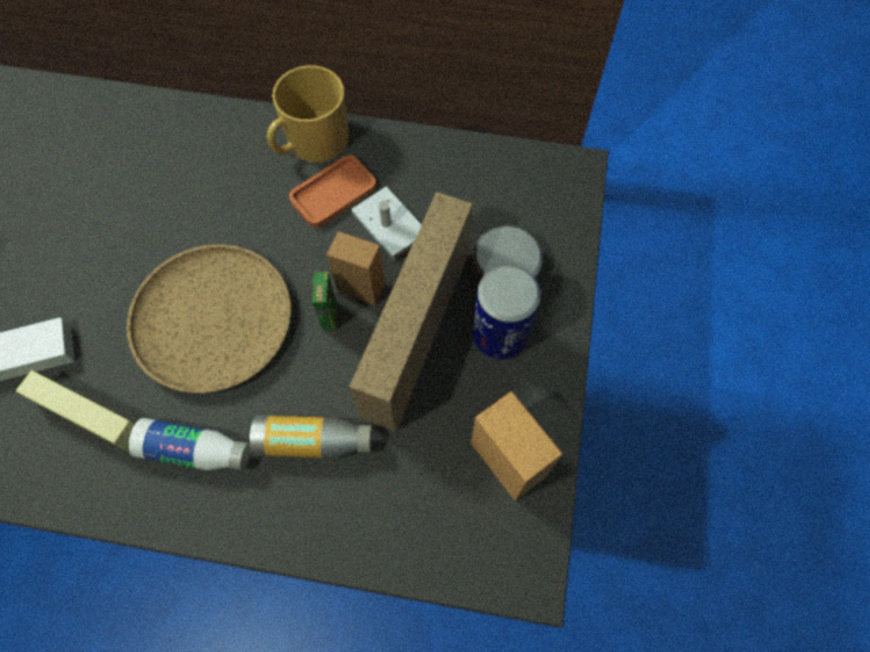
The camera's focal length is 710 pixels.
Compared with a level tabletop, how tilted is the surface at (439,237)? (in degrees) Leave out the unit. 0
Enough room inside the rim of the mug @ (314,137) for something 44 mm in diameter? yes
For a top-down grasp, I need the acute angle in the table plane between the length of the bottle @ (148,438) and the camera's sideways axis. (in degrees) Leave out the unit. 10
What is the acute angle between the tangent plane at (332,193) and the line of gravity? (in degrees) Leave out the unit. 90
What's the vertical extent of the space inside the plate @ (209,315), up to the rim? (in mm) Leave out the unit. 15
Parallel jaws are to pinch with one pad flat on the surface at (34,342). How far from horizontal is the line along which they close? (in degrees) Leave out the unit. 90
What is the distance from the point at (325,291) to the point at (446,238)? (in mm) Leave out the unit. 148
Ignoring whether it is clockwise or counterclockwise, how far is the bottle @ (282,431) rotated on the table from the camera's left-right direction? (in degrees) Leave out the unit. 2
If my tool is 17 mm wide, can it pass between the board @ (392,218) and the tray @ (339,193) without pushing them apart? no
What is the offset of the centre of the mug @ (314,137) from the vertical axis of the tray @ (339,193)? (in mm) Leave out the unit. 95
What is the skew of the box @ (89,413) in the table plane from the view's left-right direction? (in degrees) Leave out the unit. 26
